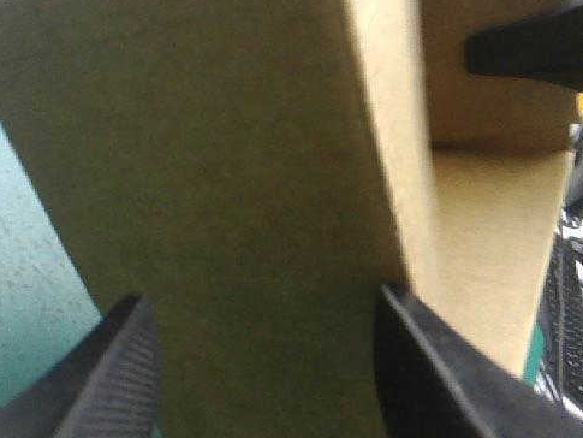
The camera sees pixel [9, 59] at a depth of 12.5 cm.
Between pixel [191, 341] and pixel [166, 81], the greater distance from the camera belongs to pixel [191, 341].
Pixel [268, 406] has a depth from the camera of 16.1 cm.
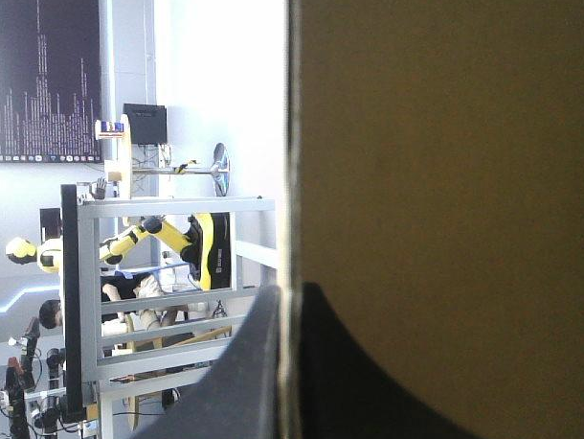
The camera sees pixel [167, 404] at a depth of 237.4 cm.
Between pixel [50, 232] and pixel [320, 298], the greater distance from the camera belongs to pixel [50, 232].
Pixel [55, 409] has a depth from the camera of 202.6 cm.
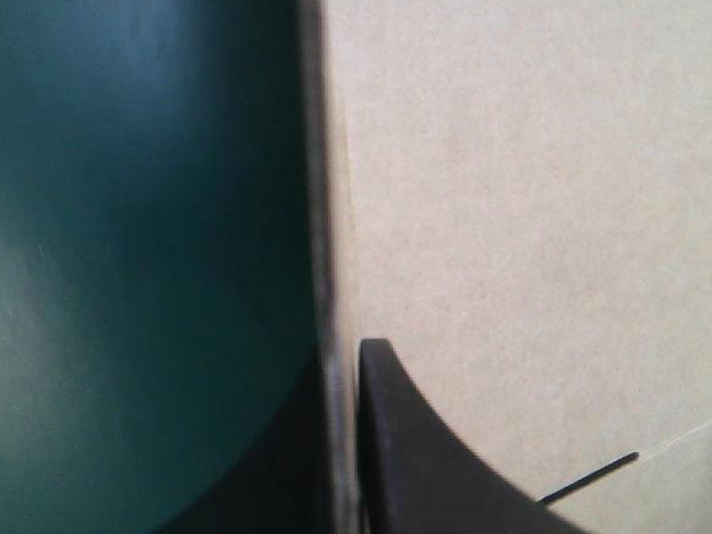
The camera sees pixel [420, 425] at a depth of 8.6 cm.
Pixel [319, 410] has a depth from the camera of 9.1 cm.
